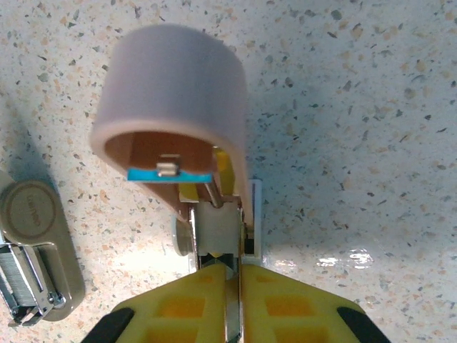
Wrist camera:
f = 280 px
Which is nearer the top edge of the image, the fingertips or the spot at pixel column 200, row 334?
the fingertips
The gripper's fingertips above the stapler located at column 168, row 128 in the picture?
no
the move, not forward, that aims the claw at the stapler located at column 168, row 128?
left 11 mm, up 59 mm
